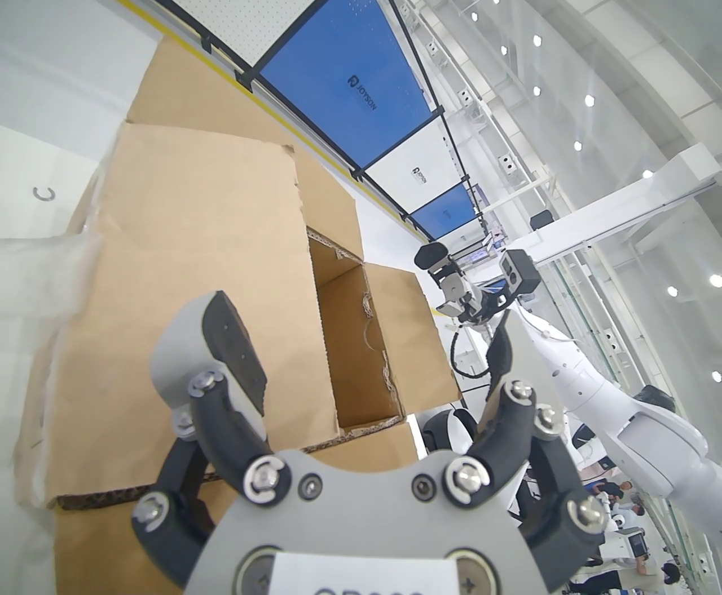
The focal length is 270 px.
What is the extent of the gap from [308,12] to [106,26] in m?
1.142

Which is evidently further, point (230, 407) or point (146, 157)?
point (146, 157)

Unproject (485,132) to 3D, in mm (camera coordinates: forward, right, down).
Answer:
(5633, 2482, -3526)

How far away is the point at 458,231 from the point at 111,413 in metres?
5.303

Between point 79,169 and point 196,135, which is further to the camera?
point 79,169

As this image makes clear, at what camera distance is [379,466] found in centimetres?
24.7

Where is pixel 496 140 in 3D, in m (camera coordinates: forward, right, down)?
(5.624, 2.706, -3.351)

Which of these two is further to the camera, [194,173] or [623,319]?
[623,319]

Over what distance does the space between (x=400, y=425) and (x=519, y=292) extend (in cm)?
25.5

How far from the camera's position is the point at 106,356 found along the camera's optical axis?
0.118 meters

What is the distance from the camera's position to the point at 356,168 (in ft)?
9.811

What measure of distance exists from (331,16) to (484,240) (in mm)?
4515

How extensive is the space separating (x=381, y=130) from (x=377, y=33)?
0.832m

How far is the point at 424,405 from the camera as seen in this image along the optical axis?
0.355m

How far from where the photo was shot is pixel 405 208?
12.908 ft

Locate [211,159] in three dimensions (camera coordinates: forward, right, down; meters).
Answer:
(0.210, -0.127, -0.111)

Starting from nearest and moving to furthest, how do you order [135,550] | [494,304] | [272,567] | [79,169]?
[272,567] < [135,550] < [79,169] < [494,304]

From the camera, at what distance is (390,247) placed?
3105 mm

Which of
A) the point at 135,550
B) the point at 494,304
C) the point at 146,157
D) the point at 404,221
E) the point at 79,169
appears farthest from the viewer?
the point at 404,221

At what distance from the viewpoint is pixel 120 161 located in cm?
15.9

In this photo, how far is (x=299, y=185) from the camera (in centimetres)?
33.3

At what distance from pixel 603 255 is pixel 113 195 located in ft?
25.135

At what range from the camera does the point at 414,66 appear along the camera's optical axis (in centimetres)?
214.7
